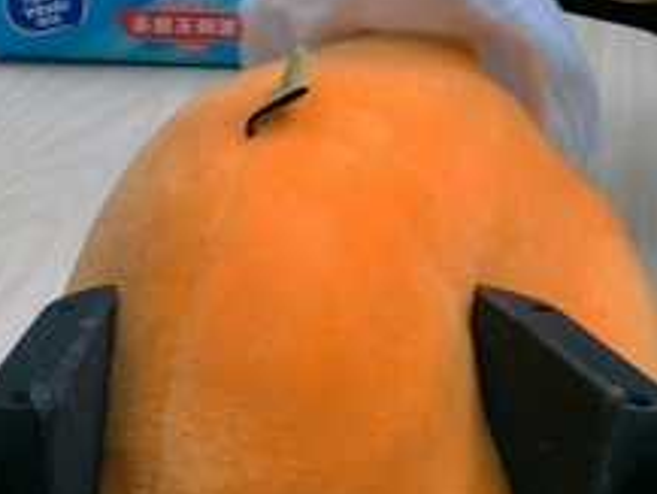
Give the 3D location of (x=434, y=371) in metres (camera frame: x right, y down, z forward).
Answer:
(0.013, 0.016, 0.086)

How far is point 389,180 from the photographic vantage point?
0.319 ft

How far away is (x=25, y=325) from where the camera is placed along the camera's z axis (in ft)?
0.620

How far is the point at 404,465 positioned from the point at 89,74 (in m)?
0.276

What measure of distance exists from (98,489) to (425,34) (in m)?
0.107

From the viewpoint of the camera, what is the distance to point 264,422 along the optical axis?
0.250 ft

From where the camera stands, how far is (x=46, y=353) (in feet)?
0.239

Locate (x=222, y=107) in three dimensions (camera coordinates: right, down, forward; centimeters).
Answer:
(-1.7, -2.2, 10.2)

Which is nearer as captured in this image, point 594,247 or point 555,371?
point 555,371

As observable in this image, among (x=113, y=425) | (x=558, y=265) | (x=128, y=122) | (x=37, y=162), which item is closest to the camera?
(x=113, y=425)

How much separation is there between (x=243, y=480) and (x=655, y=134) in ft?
1.061

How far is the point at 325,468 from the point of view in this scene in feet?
0.248

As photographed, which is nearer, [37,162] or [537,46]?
[537,46]

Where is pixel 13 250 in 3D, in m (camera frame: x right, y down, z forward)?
(-0.107, 0.001, 0.212)

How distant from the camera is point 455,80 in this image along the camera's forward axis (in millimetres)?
121

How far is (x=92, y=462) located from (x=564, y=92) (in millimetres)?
109

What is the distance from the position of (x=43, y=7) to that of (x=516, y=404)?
27.6 centimetres

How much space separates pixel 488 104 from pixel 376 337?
2.25 inches

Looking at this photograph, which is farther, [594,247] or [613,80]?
[613,80]

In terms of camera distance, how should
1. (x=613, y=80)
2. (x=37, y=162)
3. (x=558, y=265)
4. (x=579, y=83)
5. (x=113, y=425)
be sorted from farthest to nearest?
(x=613, y=80), (x=37, y=162), (x=579, y=83), (x=558, y=265), (x=113, y=425)

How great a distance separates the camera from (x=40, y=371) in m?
0.069

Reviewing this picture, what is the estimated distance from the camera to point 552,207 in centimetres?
11.7

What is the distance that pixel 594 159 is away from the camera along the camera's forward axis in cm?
31.5
